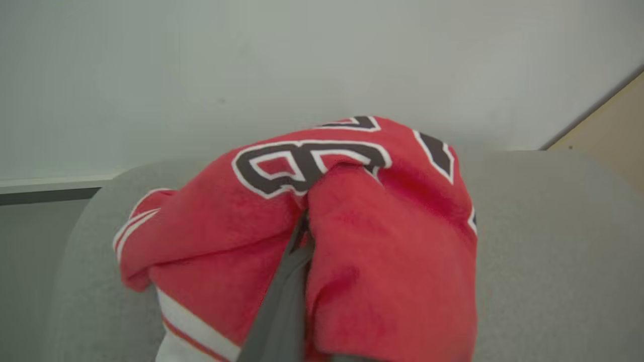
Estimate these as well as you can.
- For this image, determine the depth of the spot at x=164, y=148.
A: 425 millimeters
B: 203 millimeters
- A: 425 millimeters
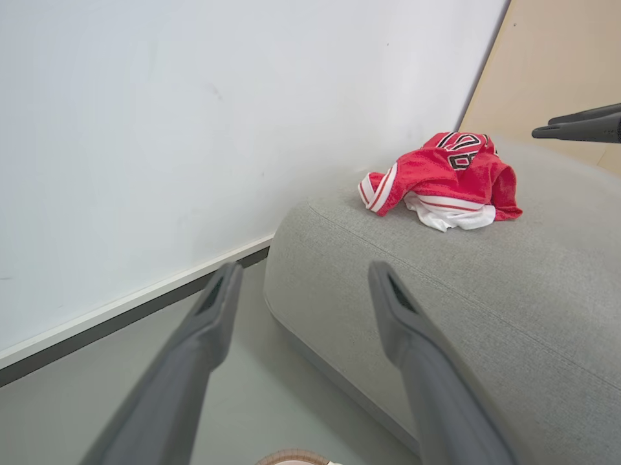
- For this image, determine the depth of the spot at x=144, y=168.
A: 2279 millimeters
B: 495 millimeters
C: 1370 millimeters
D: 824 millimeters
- B: 495 millimeters
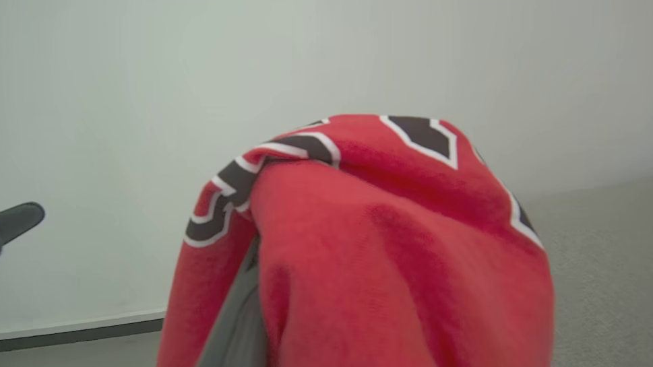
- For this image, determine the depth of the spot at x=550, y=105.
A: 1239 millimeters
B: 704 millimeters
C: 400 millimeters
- B: 704 millimeters
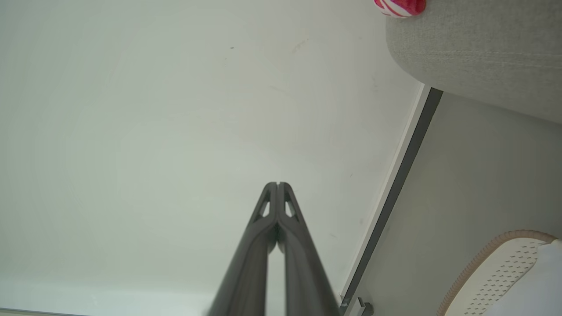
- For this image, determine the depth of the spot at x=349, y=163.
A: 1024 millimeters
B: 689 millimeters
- B: 689 millimeters
